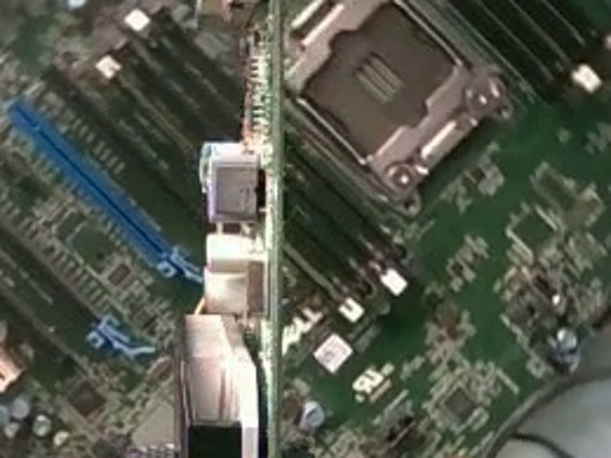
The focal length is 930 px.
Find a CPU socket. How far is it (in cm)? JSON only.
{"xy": [388, 78], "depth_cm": 38.8}
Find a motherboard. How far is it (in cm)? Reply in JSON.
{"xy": [3, 231], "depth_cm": 38.4}
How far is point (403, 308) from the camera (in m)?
0.390
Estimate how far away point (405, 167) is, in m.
0.383
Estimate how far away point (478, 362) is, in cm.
39.0
